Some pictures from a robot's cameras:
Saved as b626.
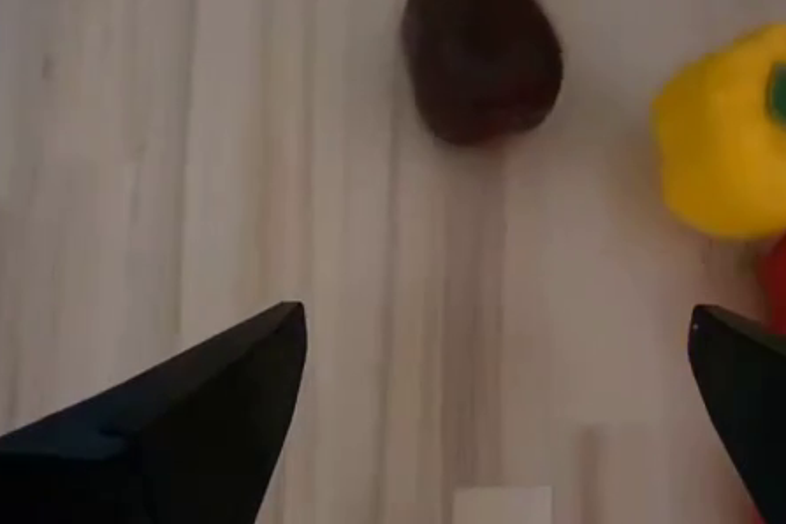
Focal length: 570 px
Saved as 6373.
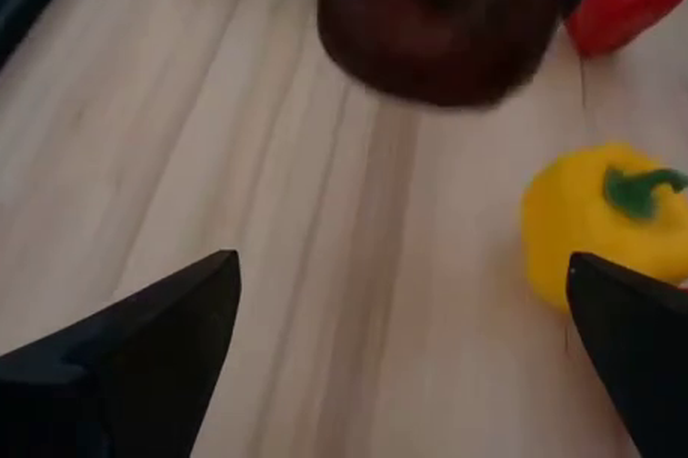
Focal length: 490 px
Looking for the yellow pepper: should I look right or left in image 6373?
Right.
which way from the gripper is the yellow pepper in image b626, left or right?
Right.
